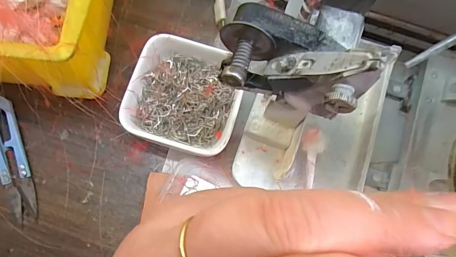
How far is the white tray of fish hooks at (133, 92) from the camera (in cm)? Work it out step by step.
Edges: (130, 78), (238, 112)
True size ≈ 8.8 cm
Size in pixels = √((238 - 130)² + (112 - 78)²) = 113 px
Focal length ≈ 310 px
Depth = focal length · true size / size in pixels = 310 · 8.8 / 113 = 24.1 cm
